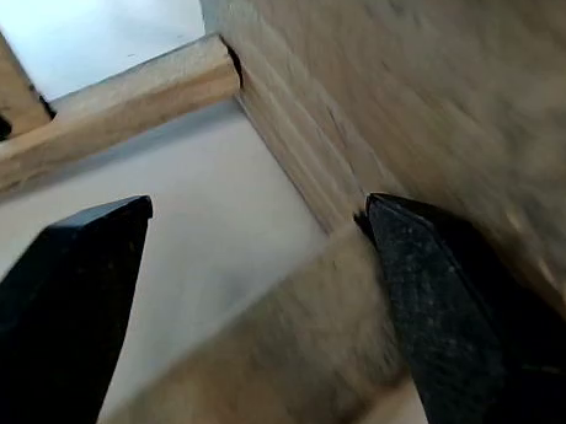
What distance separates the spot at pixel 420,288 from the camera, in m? Depth: 0.076 m.
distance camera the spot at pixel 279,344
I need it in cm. Around 9.1 cm.
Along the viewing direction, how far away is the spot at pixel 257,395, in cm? 8.5 cm or so.
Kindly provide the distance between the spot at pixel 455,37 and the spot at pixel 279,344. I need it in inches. That's roughly 2.9 in.
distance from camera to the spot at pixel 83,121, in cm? That's 16.1 cm.
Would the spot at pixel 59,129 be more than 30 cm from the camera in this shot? No
